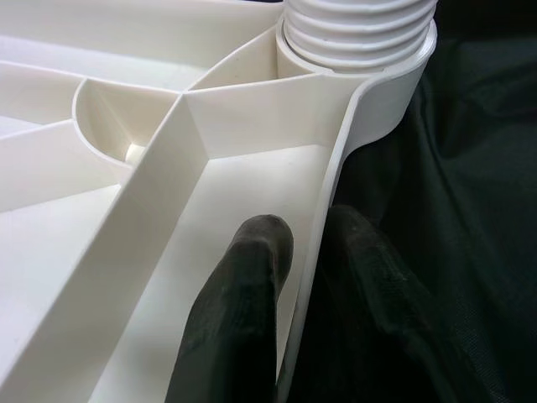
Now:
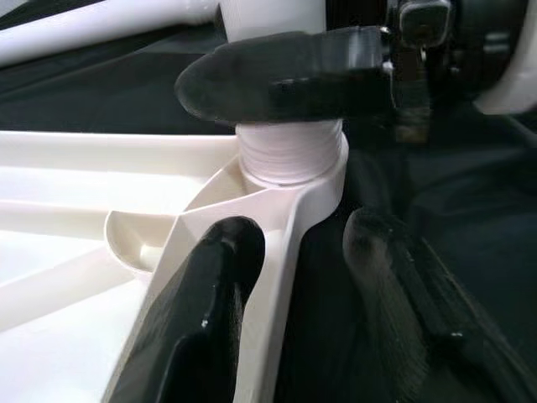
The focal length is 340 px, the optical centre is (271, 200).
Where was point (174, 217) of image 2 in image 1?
[176, 96]
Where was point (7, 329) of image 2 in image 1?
out of view
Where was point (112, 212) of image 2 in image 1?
[88, 81]
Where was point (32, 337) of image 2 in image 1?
out of view
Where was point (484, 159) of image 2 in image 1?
out of view
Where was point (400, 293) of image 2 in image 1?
on the gripper
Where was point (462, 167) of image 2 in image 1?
out of view
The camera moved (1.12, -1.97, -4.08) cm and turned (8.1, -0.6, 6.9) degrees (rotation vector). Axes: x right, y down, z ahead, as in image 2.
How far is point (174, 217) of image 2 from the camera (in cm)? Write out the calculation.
Same point in image 1: (176, 96)
Lens distortion: small
With the camera's turn undone = (176, 96) rotated by (-8.1, 0.6, -6.9) degrees = (174, 158)
Parallax in y = 158 − 217 = -59 px
Pixels from centre = 158 − 200 = -42 px
Depth = (focal length × move down − pixels from centre × move ahead) / parallax = (340 × (-1.97) − (-42) × (-4.08)) / (-59) = (-669.8 − 171.36) / (-59) = -841.16 / (-59) = 14.3 cm
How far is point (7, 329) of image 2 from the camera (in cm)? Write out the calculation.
Same point in image 1: out of view, so can't triangulate
Depth by eye ≈ 14.7 cm
